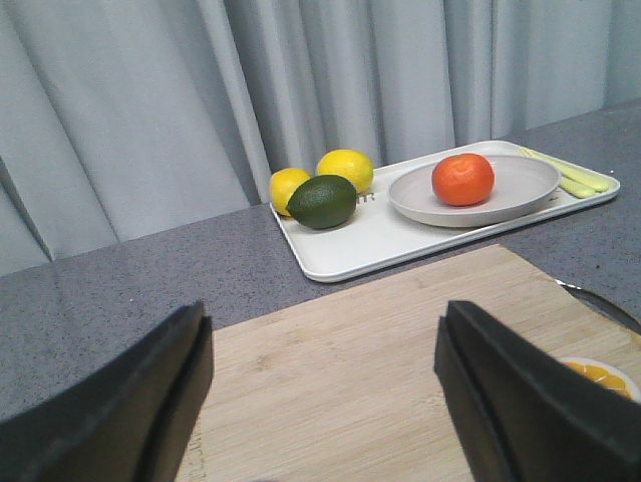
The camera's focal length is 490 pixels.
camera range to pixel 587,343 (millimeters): 343
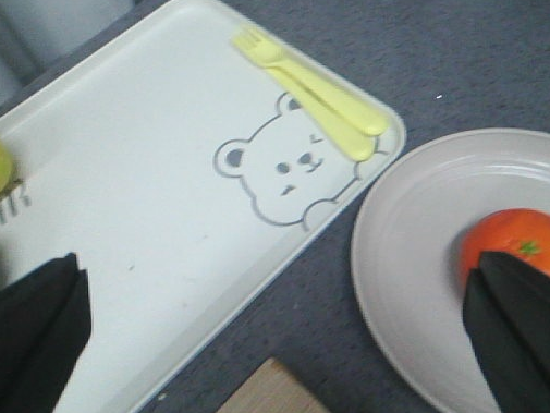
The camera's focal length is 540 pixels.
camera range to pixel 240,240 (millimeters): 368
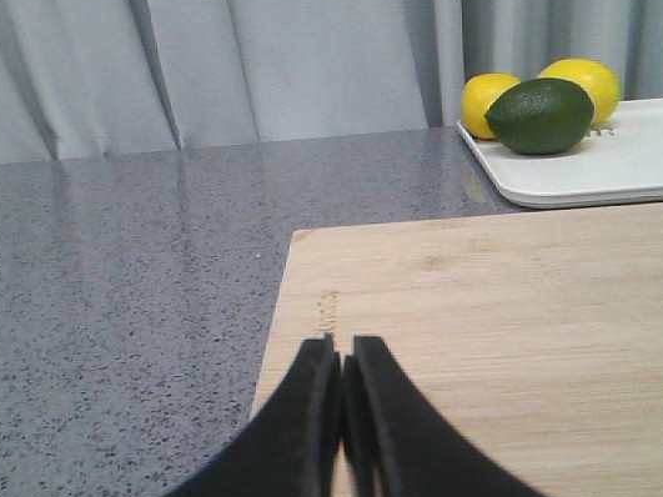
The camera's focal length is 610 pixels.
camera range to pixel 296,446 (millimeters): 76
